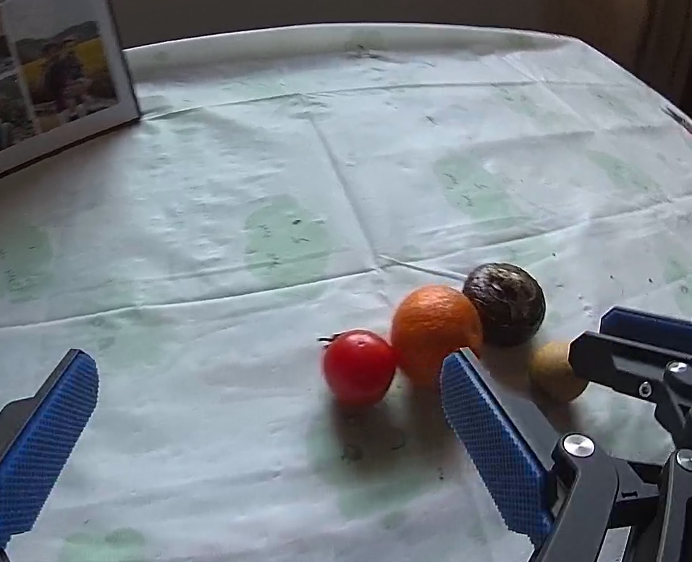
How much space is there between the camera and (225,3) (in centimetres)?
56.4

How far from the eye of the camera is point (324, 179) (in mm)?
264

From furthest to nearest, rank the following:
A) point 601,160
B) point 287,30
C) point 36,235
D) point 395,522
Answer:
point 287,30
point 601,160
point 36,235
point 395,522

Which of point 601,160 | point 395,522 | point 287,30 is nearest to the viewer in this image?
point 395,522

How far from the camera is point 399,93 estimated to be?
347 mm

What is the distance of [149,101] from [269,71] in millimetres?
110

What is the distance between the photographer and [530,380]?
7.08 inches

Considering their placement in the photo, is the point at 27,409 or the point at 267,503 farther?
the point at 267,503

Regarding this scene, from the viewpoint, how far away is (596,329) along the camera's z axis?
20.2cm

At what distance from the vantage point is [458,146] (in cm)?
30.1

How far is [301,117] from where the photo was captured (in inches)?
12.19

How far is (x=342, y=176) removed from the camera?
269 millimetres

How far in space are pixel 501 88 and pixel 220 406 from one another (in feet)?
1.190

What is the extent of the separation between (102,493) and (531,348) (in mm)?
191

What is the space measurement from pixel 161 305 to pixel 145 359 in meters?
0.030

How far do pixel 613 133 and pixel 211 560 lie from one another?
425 millimetres

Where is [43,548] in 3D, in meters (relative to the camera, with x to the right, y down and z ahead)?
(-0.104, 0.105, 0.115)

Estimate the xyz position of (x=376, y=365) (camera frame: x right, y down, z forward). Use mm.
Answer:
(12, 31, 160)

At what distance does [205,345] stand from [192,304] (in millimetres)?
24

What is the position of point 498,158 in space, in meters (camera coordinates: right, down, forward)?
(0.110, -0.082, 0.294)

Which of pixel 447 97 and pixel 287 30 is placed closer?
pixel 447 97

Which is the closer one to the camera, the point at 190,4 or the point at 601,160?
the point at 601,160

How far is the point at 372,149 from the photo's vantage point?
290 millimetres
